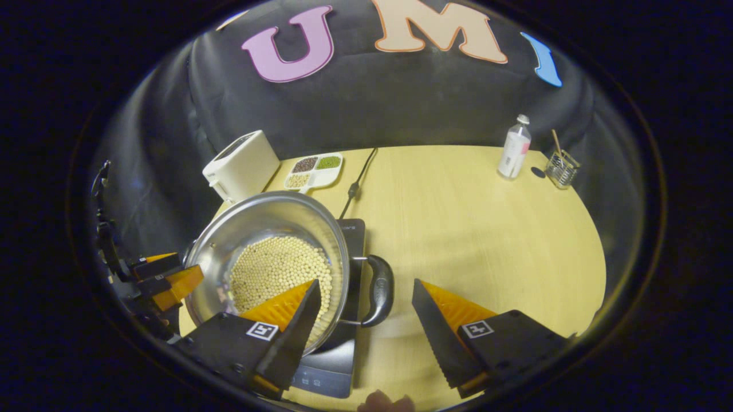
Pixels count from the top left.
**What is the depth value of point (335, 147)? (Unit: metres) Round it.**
about 0.56 m

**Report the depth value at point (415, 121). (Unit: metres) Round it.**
about 0.47 m

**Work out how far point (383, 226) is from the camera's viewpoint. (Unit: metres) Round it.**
about 0.34 m

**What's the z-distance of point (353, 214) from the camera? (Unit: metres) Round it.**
about 0.38 m

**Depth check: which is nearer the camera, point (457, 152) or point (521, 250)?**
point (521, 250)

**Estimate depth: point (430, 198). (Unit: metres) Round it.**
about 0.38 m

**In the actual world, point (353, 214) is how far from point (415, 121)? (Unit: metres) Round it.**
about 0.37 m

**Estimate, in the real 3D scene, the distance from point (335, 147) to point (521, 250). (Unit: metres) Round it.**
about 0.60 m

